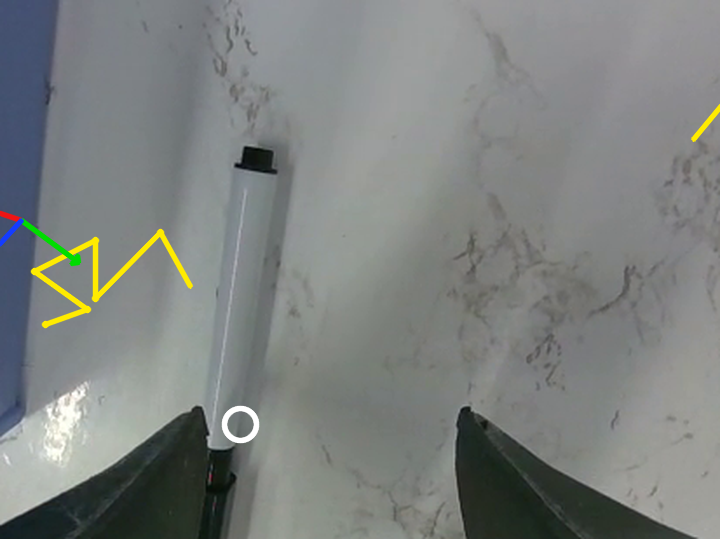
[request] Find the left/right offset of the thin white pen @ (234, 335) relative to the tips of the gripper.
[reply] left: 2.3 cm
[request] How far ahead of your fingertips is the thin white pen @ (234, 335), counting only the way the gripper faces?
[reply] 2.5 cm
